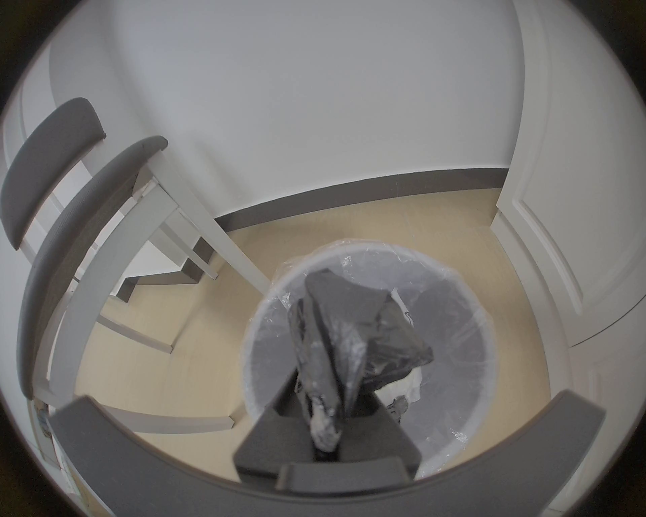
<question>depth from camera for the spot at pixel 188,239
A rough figure will do.</question>
<answer>59 cm</answer>
<question>How far from the camera would you say the spot at pixel 462,304 is? A rough figure will do.</question>
<answer>13 cm</answer>
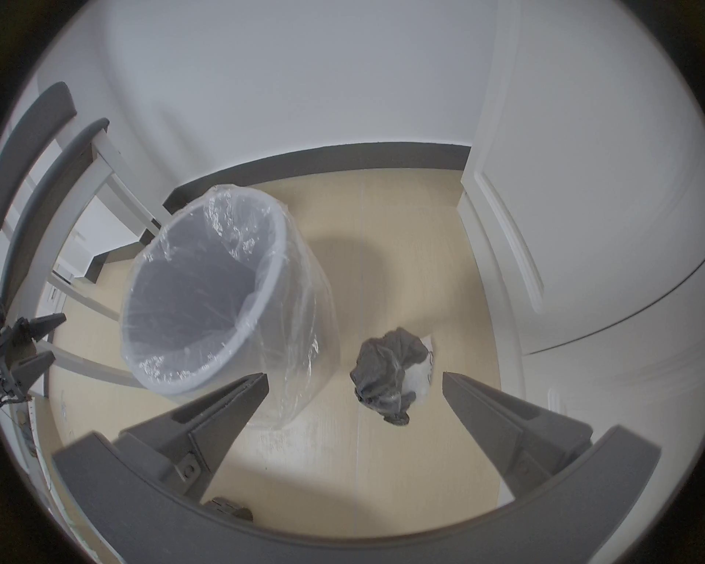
<question>depth from camera for the spot at pixel 480,329
A rough figure will do.</question>
<answer>32 cm</answer>
<question>How far from the camera would you say the spot at pixel 299,206 is? A rough figure will do.</question>
<answer>53 cm</answer>
